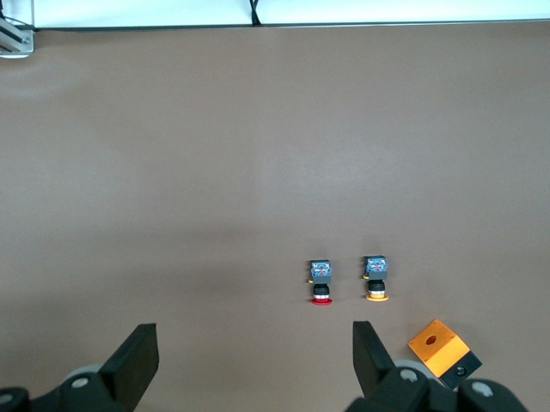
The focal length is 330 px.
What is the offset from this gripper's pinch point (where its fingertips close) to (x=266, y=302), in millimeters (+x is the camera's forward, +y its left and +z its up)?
(446, 8, -115)

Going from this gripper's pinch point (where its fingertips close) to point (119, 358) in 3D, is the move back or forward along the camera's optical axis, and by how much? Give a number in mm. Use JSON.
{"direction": "back", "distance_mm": 45}

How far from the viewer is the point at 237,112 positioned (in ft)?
1.967

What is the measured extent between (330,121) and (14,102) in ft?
1.908

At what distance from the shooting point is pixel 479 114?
23.23 inches

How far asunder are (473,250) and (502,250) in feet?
0.168

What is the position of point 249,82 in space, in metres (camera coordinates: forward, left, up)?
(0.597, 0.049, 0.224)

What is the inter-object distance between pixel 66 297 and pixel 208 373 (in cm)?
30.2

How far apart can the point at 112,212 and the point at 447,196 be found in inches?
24.10

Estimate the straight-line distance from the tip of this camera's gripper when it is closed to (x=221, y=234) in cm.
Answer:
45.4

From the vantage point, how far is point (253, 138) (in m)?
0.601

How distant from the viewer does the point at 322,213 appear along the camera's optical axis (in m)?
0.603

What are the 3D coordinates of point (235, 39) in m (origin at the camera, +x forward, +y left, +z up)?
(0.594, 0.074, 0.303)

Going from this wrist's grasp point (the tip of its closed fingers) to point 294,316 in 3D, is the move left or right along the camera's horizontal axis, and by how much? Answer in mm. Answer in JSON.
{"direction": "right", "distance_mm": 42}

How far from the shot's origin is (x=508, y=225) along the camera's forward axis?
0.595m

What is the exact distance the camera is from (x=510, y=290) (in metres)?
0.599

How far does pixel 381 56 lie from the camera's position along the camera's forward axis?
1.936ft

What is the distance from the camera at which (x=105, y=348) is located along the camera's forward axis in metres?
0.618

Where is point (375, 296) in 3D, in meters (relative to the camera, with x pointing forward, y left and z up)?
(0.578, -0.172, -0.156)

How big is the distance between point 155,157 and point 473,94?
58.2 centimetres

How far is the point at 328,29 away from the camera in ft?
1.936

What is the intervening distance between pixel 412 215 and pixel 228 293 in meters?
0.364
